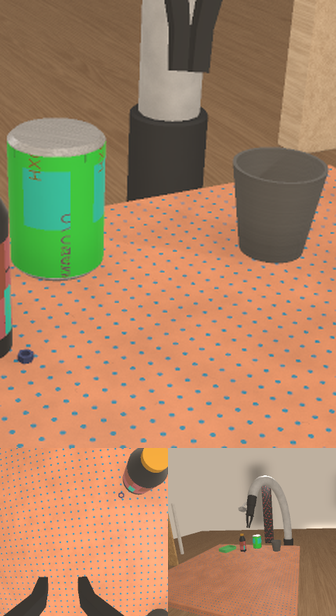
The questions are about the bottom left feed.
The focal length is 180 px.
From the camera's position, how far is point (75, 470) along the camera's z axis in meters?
0.321

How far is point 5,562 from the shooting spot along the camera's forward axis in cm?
35.9

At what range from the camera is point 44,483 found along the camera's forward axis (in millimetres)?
330

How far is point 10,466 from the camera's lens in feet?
1.103

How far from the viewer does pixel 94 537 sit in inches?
12.93

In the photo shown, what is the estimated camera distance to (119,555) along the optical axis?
0.325m

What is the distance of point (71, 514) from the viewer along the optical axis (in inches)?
12.98
